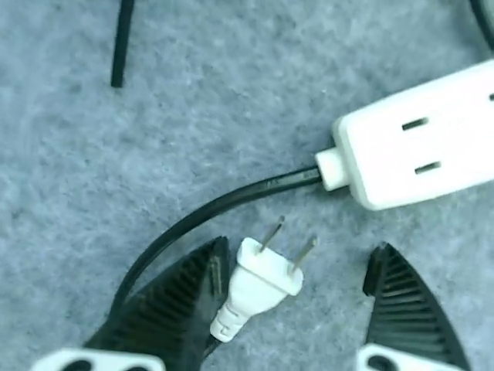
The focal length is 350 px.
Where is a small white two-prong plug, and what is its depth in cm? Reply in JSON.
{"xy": [265, 277], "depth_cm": 11.5}
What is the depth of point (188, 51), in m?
0.106
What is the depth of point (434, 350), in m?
0.078
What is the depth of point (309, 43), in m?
0.104
